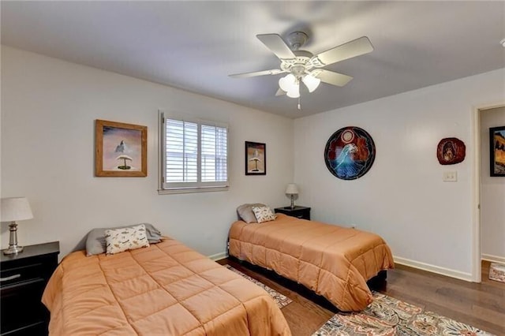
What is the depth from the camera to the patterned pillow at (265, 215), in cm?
381.2
